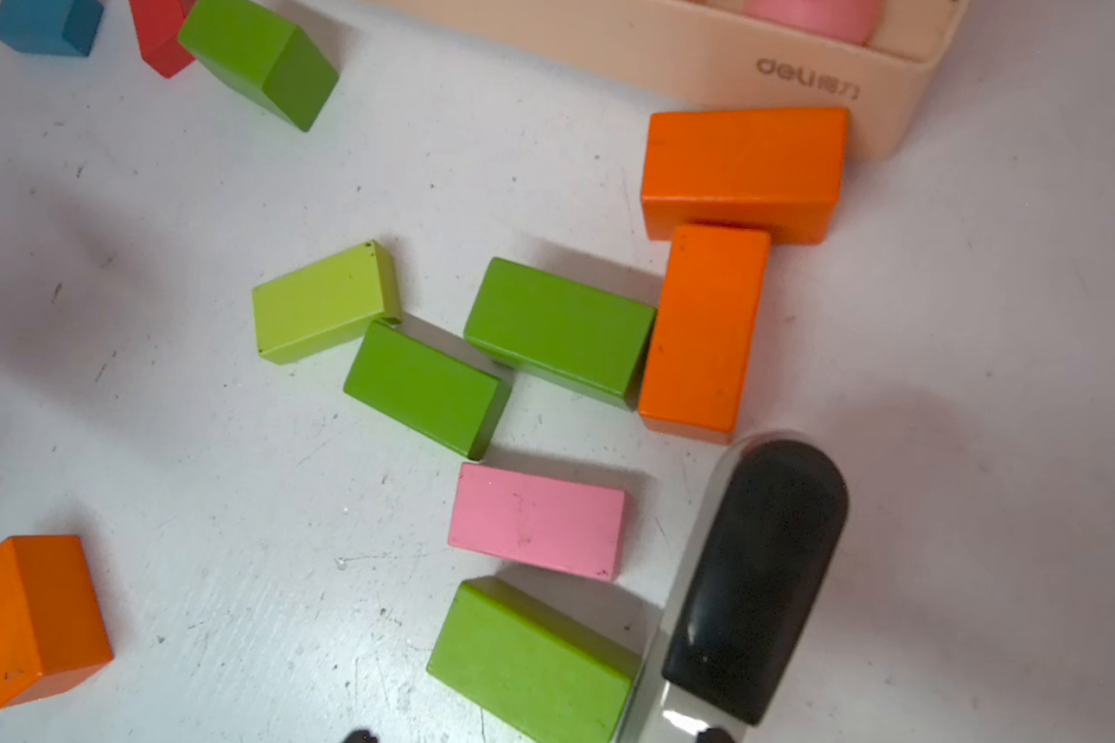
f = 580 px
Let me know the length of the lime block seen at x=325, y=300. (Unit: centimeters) 6.4
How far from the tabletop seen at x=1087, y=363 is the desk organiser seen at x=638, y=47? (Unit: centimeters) 17.1
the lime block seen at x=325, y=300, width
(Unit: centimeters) 3.3
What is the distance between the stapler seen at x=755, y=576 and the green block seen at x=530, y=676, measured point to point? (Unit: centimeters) 7.9
